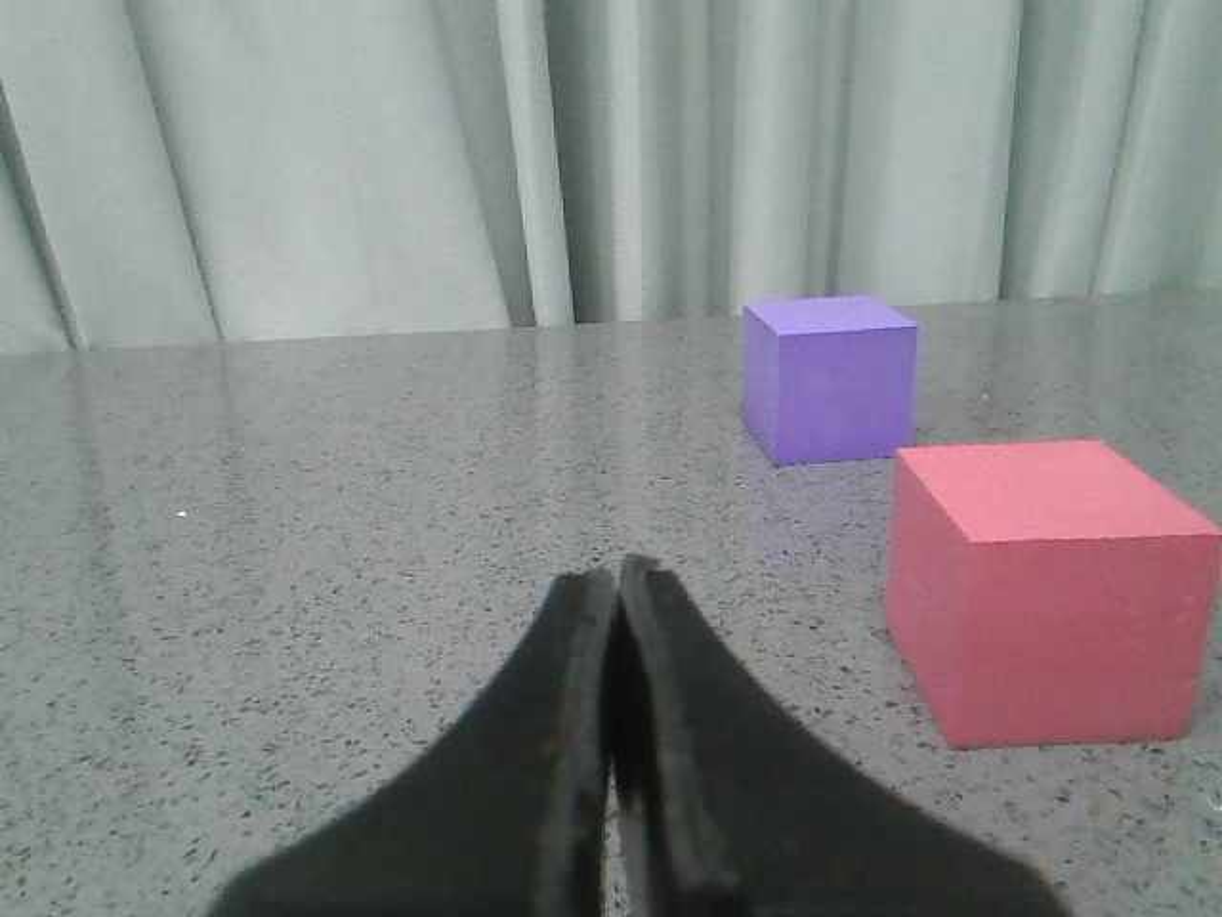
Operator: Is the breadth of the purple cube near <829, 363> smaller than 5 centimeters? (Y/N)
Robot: N
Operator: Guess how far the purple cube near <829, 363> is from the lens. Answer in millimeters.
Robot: Approximately 397 millimeters
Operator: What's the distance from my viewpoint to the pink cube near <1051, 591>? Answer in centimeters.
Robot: Approximately 22.3 centimeters
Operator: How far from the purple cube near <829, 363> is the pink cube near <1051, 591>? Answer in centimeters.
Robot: Approximately 18.5 centimeters
